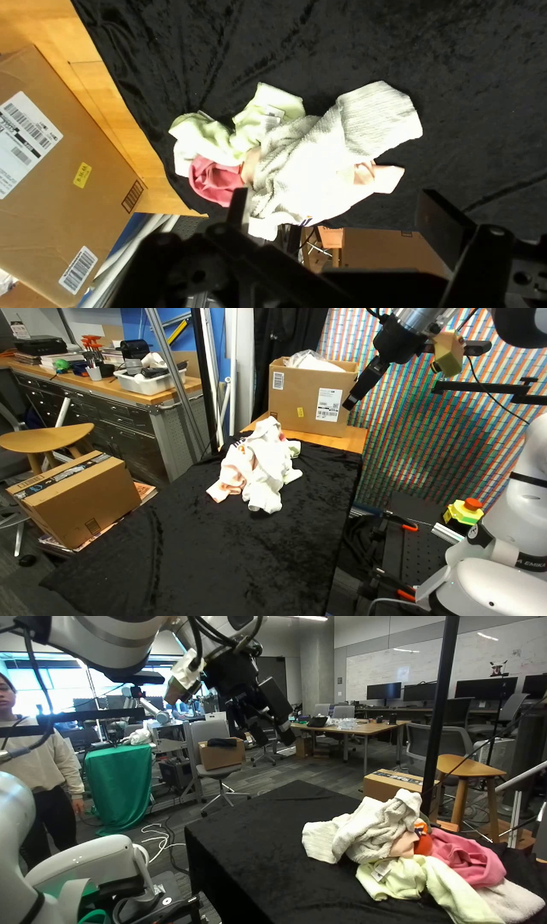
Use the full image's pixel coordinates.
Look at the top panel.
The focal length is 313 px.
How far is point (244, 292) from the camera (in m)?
0.096
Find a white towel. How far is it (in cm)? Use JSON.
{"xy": [307, 154], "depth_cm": 46.0}
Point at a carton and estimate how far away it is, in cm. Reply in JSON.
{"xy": [64, 171], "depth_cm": 57.8}
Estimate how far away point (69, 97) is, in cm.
60.9
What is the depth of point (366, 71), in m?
0.486
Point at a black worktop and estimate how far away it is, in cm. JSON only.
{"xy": [470, 106], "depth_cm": 49.7}
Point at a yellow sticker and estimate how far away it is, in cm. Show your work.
Position in the image: (83, 175)
Opposite edges: (77, 186), (87, 164)
Span in the image = √((87 - 77)² + (186 - 164)²) = 24 px
True span ≈ 4.6 cm
Depth = focal length × true span / span in the image = 313 × 4.6 / 24 = 60.0 cm
